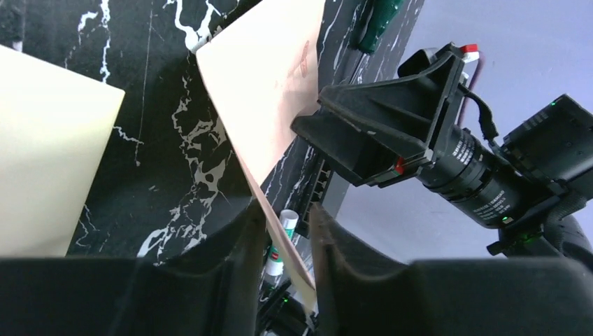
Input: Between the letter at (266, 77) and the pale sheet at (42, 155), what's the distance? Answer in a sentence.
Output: The segment joining the letter at (266, 77) and the pale sheet at (42, 155) has a length of 12.6 cm.
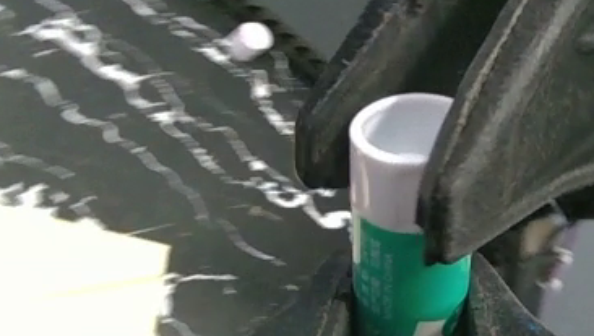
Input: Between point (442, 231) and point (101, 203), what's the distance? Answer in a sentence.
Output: The segment joining point (442, 231) and point (101, 203) has a length of 33.6 cm.
